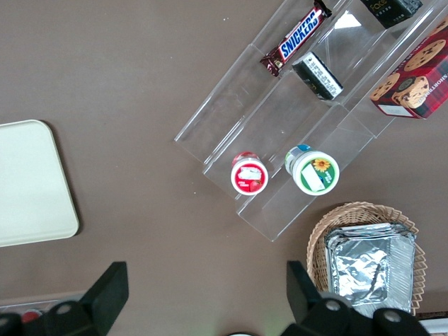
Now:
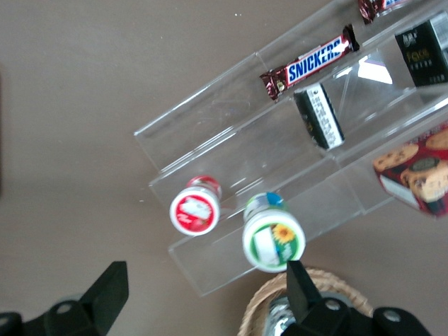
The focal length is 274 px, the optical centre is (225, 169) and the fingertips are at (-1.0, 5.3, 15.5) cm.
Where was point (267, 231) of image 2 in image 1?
[309, 166]
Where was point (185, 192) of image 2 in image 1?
[237, 164]
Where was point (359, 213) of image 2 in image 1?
[372, 138]
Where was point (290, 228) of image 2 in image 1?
[325, 160]
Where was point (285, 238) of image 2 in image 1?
[323, 167]
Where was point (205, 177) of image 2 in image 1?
[244, 152]
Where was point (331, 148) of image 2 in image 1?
[335, 97]
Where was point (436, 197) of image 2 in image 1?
[420, 103]
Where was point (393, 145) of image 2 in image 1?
[382, 80]
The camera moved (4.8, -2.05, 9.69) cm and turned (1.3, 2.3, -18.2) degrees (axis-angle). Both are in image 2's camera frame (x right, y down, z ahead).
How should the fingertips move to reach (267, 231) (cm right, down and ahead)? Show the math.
In image 1: (309, 166)
Lens distortion: small
Corrected for the turn = (309, 166) rotated by (-1.3, -2.3, 18.2) degrees = (293, 197)
Parallax in y = 197 − 231 = -34 px
Pixels from centre = 197 − 169 = 28 px
Depth = (focal length × move down − pixels from centre × move ahead) / parallax = (274 × (-2.05) − 28 × 9.69) / (-34) = (-561.7 − 271.32) / (-34) = -833.02 / (-34) = 24.5 cm
Right of the camera = (x − centre x) × depth / focal length = (267 − 225) × 24.5 / 274 = 3.8 cm
Down from the camera = (y − centre y) × depth / focal length = (231 − 169) × 24.5 / 274 = 5.5 cm
From the fingertips = (right, down, depth) − fingertips = (3.8, 5.5, 24.5) − (-1.0, 5.3, 15.5) = (4.8, 0.2, 9.0) cm
Between the fingers? no
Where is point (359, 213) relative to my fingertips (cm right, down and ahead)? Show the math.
In image 1: (372, 138)
Lens distortion: small
Corrected for the turn = (372, 138) rotated by (-1.3, -2.3, 18.2) degrees = (360, 189)
Parallax in y = 189 − 213 = -24 px
Pixels from centre = 189 − 169 = 20 px
Depth = (focal length × move down − pixels from centre × move ahead) / parallax = (274 × (-2.05) − 20 × 9.69) / (-24) = (-561.7 − 193.8) / (-24) = -755.5 / (-24) = 31.5 cm
Right of the camera = (x − centre x) × depth / focal length = (359 − 225) × 31.5 / 274 = 15.4 cm
Down from the camera = (y − centre y) × depth / focal length = (213 − 169) × 31.5 / 274 = 5.1 cm
From the fingertips = (right, down, depth) − fingertips = (15.4, 5.1, 31.5) − (-1.0, 5.3, 15.5) = (16.4, -0.2, 16.0) cm
Between the fingers? no
